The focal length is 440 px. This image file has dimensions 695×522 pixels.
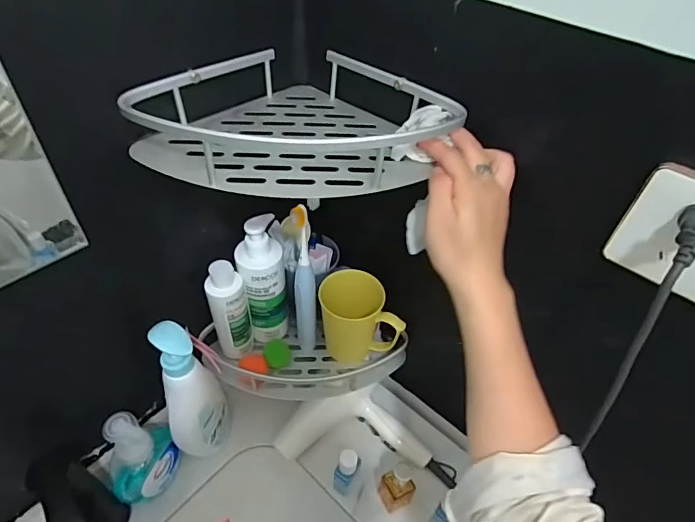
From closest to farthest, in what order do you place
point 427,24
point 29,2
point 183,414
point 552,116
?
point 29,2 < point 552,116 < point 427,24 < point 183,414

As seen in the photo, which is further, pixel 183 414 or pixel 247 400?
pixel 247 400

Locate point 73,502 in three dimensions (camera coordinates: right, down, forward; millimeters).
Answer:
(-266, 234, 426)

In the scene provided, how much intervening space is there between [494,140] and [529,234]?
0.335 feet

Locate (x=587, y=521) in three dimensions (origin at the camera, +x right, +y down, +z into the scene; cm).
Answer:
(16.8, 18.3, 31.1)

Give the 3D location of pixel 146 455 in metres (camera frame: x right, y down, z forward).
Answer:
(-0.250, 0.242, 0.547)

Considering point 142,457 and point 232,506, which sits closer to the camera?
point 142,457

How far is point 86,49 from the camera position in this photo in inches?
13.44

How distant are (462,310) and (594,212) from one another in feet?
0.465

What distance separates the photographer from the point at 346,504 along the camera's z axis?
1.967 feet

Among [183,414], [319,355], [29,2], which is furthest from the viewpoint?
[319,355]

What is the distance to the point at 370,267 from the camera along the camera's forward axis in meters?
0.720

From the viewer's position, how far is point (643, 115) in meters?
0.340

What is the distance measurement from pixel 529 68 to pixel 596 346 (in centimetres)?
26.2

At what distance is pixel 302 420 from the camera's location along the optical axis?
2.085 feet

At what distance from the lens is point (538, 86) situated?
41.5 centimetres

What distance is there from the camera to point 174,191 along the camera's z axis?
0.535 m

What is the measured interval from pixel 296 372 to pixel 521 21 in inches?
19.18

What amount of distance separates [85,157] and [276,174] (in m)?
0.167

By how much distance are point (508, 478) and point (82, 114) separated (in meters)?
0.434

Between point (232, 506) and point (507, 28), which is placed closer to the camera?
point (507, 28)

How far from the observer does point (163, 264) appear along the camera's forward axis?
55.2 centimetres

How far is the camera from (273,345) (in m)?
0.610
